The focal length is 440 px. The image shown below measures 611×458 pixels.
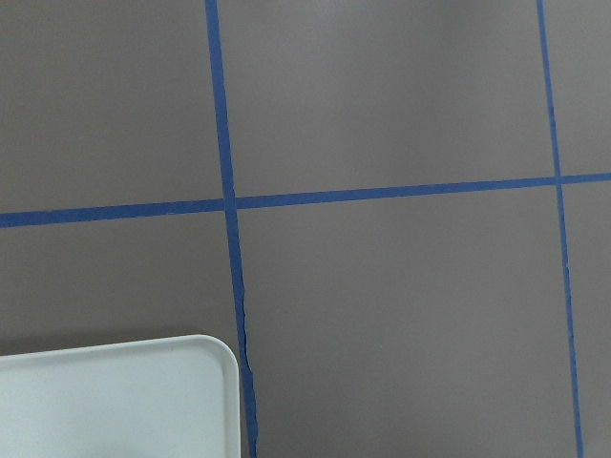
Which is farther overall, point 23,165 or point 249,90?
point 249,90

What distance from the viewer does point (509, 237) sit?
49.6cm

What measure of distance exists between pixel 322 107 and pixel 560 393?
17.10 inches

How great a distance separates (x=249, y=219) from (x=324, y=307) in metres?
0.10

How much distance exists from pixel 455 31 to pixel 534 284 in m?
0.29

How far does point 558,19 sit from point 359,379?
1.605 ft

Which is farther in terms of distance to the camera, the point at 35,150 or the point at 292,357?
the point at 292,357

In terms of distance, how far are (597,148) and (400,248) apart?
0.32 metres

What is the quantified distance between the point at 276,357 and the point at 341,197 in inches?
6.09

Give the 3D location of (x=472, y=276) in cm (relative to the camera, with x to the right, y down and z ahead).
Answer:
(17.7, 4.8, 47.3)

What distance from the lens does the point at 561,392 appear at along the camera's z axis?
52.3 centimetres

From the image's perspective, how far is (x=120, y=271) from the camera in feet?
1.11

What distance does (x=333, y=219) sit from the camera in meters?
0.41

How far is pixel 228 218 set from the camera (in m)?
0.37

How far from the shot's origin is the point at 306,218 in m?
0.40

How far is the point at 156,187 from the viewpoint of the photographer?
349 mm

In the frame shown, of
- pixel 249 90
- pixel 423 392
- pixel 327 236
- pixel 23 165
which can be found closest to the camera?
pixel 23 165

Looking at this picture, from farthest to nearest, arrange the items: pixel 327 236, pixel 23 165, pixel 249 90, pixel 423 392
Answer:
pixel 423 392, pixel 327 236, pixel 249 90, pixel 23 165

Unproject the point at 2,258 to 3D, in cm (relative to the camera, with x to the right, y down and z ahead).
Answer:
(-21.1, 1.8, 30.8)

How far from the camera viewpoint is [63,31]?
0.33 m

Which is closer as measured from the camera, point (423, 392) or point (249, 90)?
point (249, 90)

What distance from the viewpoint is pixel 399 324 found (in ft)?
1.43

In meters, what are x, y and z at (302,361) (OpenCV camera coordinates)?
(-0.004, 0.115, 0.394)
